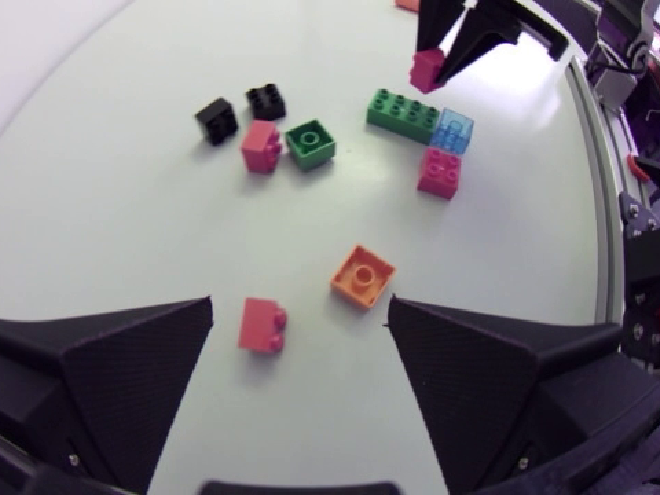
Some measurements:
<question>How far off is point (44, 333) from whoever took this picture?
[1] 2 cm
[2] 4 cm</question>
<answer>[2] 4 cm</answer>
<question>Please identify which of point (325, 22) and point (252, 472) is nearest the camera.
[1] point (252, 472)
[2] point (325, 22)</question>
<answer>[1] point (252, 472)</answer>
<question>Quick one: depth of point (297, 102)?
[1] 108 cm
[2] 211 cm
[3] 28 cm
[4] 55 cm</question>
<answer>[3] 28 cm</answer>
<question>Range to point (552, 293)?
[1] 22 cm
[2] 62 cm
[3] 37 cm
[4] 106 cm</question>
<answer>[1] 22 cm</answer>
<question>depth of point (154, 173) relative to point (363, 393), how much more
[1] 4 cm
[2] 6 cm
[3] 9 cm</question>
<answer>[2] 6 cm</answer>
